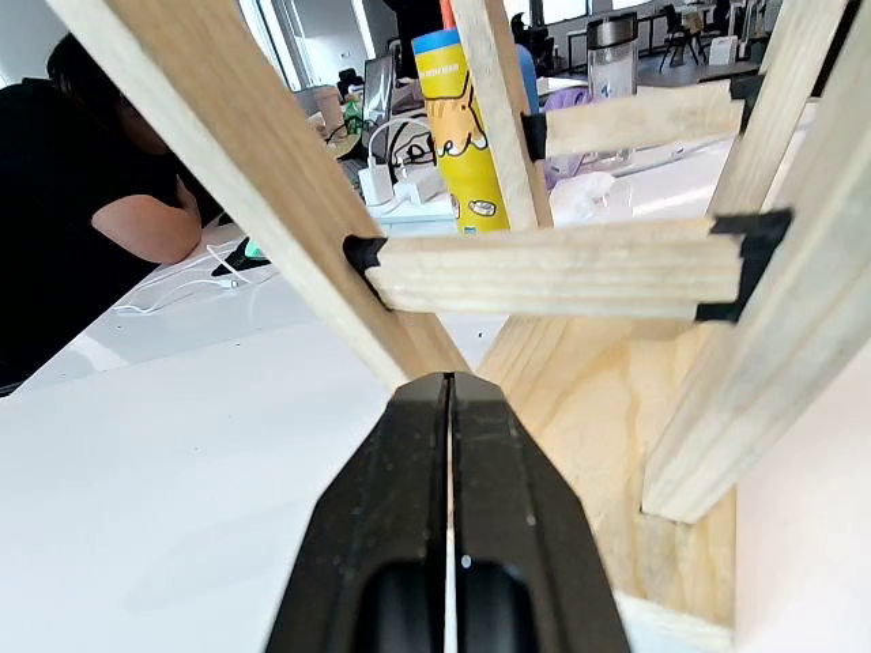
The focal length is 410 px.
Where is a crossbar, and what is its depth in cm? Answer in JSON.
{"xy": [558, 268], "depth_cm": 9.7}
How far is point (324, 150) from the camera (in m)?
0.119
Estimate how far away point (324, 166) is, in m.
0.118
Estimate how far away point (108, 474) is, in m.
0.294
